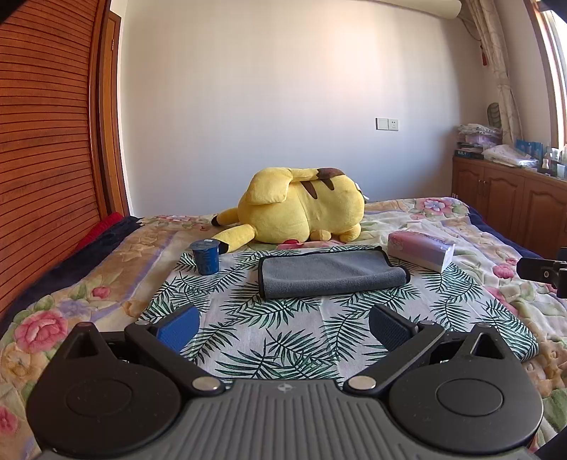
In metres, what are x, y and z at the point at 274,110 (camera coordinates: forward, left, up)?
(1.574, 0.077, 0.888)

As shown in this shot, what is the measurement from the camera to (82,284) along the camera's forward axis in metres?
0.464

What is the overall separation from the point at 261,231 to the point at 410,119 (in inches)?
60.99

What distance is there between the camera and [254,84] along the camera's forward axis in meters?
1.499

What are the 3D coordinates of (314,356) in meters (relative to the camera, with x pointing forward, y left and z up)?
(0.333, -0.038, -0.150)

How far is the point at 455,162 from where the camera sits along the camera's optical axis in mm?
1654

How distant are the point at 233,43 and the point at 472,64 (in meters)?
1.899

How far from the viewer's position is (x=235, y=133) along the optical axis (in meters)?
1.623

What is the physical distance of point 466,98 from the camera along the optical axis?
149.0 cm

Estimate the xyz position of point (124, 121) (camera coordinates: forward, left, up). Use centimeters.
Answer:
(152.1, 118.8, 91.3)

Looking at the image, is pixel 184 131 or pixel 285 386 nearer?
pixel 285 386

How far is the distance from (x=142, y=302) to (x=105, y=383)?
51.0cm

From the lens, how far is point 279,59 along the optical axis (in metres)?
1.436

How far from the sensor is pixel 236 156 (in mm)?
1685

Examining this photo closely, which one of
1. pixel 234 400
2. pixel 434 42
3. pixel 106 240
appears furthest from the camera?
pixel 434 42

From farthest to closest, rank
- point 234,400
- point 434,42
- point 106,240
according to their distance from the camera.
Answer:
point 434,42
point 106,240
point 234,400

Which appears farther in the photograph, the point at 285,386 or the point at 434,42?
the point at 434,42

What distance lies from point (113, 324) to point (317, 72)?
1.770 meters

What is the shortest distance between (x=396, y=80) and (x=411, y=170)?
678 mm

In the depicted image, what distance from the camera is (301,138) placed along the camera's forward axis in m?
1.653

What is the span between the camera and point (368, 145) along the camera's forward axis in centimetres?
167.2

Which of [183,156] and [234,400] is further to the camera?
[183,156]

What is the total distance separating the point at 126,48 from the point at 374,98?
6.222 feet
